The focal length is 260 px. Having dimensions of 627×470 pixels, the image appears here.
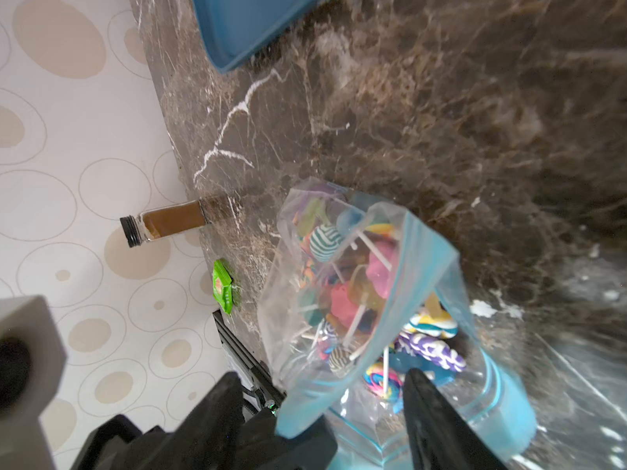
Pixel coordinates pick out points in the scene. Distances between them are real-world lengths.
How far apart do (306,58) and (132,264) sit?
1.712 ft

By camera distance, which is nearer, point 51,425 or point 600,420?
point 600,420

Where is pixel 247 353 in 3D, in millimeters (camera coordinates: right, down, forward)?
(-115, 193, 467)

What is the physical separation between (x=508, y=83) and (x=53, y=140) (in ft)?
1.972

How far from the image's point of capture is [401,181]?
12.5 centimetres

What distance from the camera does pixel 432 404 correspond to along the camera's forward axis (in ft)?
0.244

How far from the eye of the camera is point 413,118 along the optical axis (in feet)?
0.364

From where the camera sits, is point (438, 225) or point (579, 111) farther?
point (438, 225)

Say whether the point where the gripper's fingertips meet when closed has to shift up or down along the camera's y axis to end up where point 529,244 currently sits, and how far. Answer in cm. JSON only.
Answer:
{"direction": "up", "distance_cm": 4.7}

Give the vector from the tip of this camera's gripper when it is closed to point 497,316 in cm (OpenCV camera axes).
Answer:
(7.2, -1.8, 1.1)

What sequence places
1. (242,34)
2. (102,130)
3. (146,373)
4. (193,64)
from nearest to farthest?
1. (242,34)
2. (193,64)
3. (102,130)
4. (146,373)

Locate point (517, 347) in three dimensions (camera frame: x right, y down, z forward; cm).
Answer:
(8.3, 4.3, 10.4)

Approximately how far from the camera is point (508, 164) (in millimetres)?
89

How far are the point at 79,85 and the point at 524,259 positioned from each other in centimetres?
62.6

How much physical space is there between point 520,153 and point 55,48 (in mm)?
631

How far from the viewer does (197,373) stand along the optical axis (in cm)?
61.5

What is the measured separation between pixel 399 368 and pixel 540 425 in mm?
60

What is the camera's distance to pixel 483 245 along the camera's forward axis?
10.3 cm

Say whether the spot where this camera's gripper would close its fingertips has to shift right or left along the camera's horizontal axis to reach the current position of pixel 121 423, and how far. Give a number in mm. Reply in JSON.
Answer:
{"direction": "left", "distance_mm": 99}

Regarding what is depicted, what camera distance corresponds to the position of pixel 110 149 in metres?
0.477

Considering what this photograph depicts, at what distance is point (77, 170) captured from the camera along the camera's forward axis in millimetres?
455

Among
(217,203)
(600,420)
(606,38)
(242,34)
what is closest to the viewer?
(606,38)

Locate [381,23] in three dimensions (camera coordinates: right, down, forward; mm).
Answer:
(29, -84, 110)

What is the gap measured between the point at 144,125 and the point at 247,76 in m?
0.405

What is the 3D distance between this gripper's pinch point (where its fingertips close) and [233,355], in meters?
0.530

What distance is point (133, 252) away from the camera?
515 mm

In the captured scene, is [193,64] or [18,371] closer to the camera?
[18,371]
